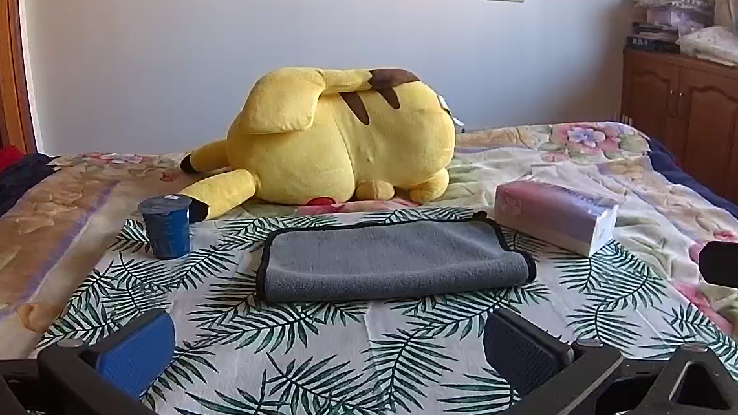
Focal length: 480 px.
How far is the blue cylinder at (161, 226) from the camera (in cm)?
57.8
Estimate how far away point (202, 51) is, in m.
1.659
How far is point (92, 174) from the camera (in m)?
0.852
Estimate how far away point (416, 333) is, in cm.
41.3
